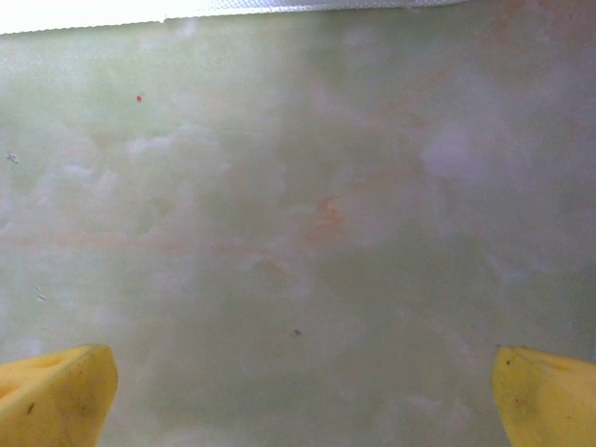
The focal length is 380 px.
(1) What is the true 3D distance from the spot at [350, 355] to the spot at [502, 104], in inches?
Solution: 3.5 in
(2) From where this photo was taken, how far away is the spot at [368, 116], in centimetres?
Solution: 11.6 cm
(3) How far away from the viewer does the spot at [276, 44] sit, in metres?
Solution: 0.120 m
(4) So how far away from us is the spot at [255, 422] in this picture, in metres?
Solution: 0.106 m
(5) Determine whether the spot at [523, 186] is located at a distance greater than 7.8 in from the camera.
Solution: no
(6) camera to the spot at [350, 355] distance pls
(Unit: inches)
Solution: 4.2 in
